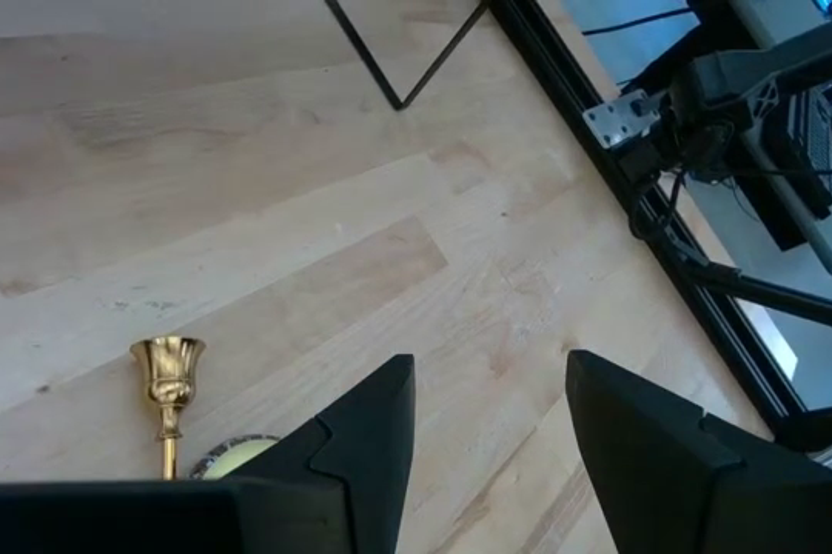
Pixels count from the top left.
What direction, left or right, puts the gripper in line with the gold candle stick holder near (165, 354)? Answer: Measured against the claw, the gold candle stick holder near (165, 354) lies left.
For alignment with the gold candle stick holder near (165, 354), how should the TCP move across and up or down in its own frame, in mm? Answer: The sideways and vertical offset from the gripper's axis to the gold candle stick holder near (165, 354) is 140 millimeters left and 56 millimeters down.
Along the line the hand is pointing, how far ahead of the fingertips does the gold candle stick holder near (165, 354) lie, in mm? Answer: The along-axis distance from the fingertips to the gold candle stick holder near (165, 354) works out to 110 millimeters.
